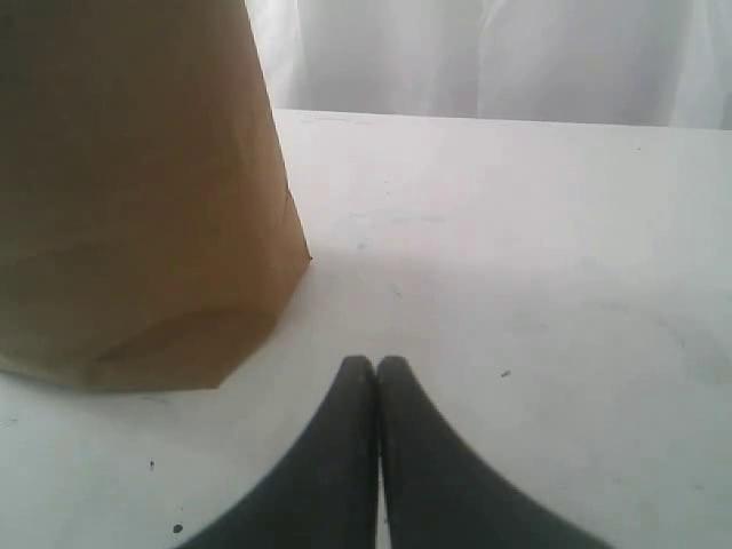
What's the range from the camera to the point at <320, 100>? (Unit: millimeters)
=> About 821 mm.
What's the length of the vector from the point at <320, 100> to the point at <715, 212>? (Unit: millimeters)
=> About 526 mm.
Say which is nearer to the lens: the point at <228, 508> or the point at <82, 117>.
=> The point at <82, 117>.
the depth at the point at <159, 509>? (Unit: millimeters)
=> About 276 mm.
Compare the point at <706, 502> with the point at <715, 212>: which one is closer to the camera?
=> The point at <706, 502>.
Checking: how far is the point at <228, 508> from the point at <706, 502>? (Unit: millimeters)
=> About 229 mm.
